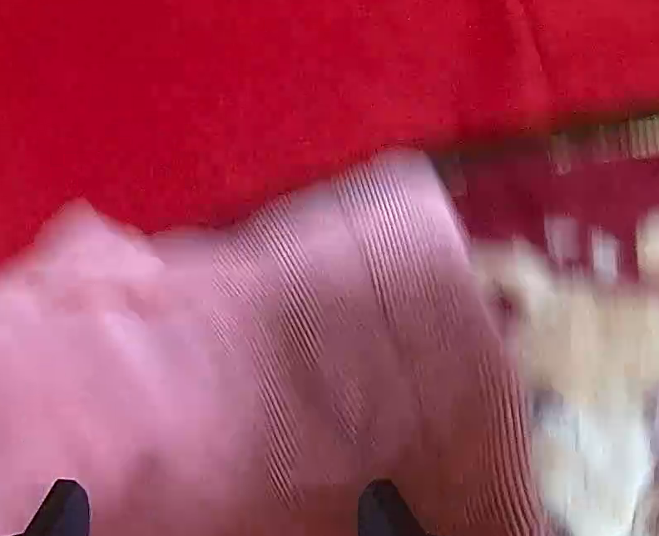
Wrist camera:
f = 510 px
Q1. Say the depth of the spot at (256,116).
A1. about 9.2 inches

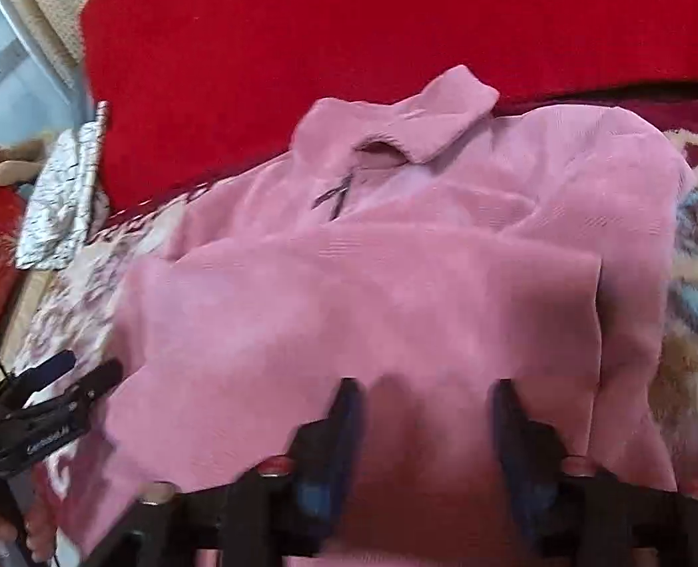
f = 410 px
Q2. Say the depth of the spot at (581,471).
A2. about 2.6 inches

